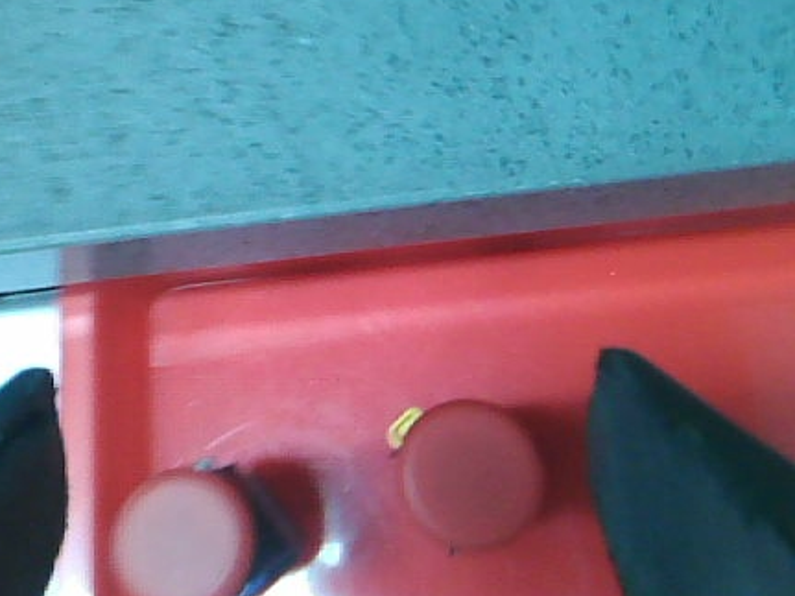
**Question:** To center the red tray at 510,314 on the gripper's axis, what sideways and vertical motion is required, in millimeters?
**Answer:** Move 64 mm right and 83 mm down.

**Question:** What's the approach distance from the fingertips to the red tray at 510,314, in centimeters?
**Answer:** Estimated 17.9 cm.

